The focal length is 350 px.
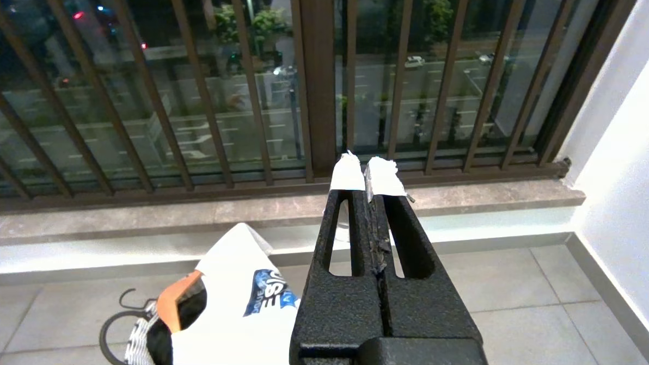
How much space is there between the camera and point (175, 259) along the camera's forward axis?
1230 millimetres

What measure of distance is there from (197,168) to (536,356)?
1150 mm

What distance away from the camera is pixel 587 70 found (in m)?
0.90

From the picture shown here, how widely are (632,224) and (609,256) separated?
0.15m

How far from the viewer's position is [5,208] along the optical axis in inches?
44.01

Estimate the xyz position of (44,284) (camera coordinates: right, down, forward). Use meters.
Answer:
(-0.982, 0.359, 1.262)

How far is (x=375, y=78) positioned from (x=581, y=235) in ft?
3.00

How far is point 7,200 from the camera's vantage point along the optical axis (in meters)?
1.12

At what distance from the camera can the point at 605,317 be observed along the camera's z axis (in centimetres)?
106.6

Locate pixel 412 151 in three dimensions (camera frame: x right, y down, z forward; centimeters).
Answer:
(27.7, -9.9, 110.3)

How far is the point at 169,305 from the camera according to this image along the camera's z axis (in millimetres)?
829

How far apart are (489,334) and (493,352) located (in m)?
0.05

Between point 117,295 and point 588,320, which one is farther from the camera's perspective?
point 117,295

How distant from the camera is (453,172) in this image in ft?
3.63

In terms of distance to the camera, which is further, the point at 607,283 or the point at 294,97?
the point at 607,283

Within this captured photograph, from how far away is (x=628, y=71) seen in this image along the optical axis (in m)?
0.84

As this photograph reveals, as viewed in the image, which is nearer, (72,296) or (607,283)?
(607,283)

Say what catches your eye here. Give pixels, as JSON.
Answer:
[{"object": "thin dark wire hook", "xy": [130, 307]}]
